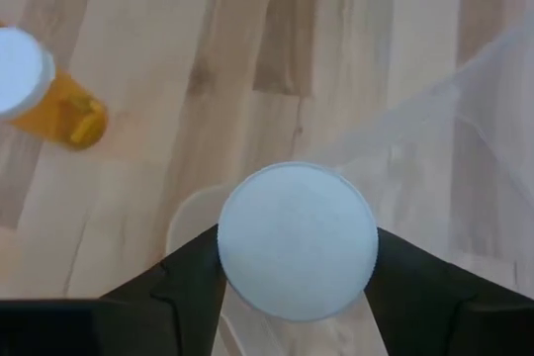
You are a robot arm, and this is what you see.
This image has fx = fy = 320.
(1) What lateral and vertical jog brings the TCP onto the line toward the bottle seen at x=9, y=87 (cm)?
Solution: left 12.8 cm / up 4.4 cm
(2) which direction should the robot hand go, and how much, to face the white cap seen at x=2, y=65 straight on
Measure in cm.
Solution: left 13.3 cm / up 5.3 cm
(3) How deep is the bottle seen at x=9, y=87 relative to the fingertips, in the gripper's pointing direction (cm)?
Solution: 5.7 cm
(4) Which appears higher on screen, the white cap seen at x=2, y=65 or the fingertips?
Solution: the white cap seen at x=2, y=65
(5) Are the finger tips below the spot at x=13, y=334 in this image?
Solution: no
